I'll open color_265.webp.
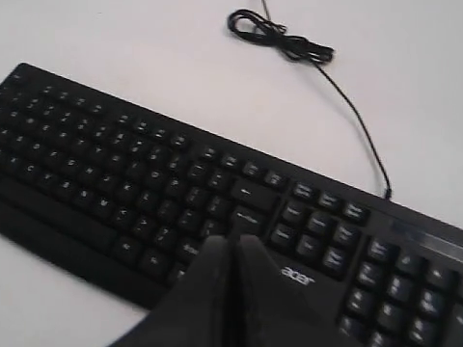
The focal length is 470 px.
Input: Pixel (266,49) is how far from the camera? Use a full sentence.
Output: The camera sees pixel (266,49) at a depth of 46.6 cm.
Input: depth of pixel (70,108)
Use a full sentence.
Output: Seen from the camera, pixel (70,108) lies at a depth of 42.3 cm.
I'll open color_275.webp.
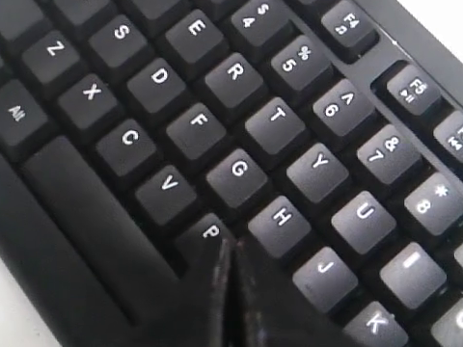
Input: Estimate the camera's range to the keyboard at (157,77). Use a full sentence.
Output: The z-distance from the camera to the keyboard at (157,77) is 14.6 cm.
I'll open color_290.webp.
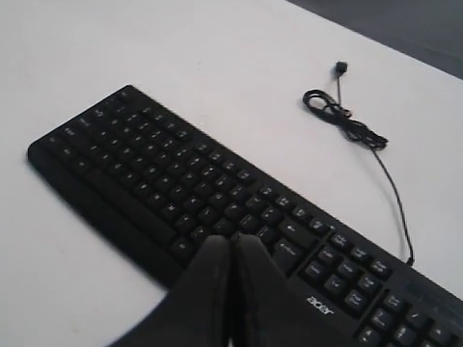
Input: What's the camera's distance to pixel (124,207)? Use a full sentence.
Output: Judging by eye, pixel (124,207) is 43.6 cm from the camera.
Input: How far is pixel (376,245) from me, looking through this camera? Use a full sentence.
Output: Judging by eye, pixel (376,245) is 41.5 cm from the camera.
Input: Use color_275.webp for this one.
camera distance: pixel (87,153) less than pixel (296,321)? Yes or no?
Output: no
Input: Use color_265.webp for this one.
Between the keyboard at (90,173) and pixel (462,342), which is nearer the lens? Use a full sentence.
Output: For pixel (462,342) versus the keyboard at (90,173), closer to the camera is pixel (462,342).
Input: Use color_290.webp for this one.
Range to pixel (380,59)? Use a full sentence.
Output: Relative to the camera, pixel (380,59) sits at a depth of 64.4 cm.
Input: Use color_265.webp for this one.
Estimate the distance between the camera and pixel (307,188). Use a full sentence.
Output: From where the picture was taken, pixel (307,188) is about 35.1 cm away.
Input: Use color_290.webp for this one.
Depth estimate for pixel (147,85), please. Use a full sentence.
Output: From where the picture was taken, pixel (147,85) is about 58.5 cm away.
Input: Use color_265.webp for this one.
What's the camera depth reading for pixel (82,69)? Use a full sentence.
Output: The camera is separated from pixel (82,69) by 47.7 cm.
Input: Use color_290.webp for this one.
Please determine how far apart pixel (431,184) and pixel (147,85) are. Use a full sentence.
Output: Pixel (431,184) and pixel (147,85) are 34.5 cm apart.
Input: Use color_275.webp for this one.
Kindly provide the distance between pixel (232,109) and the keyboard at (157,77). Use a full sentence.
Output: Pixel (232,109) and the keyboard at (157,77) sit about 2.5 cm from each other.
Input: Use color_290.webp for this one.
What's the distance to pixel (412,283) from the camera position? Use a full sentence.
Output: Pixel (412,283) has a depth from the camera of 39.3 cm.
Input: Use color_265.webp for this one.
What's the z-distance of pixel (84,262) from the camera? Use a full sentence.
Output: From the lens, pixel (84,262) is about 34.9 cm away.
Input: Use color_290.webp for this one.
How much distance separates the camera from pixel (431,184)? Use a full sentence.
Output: The range from the camera to pixel (431,184) is 49.8 cm.
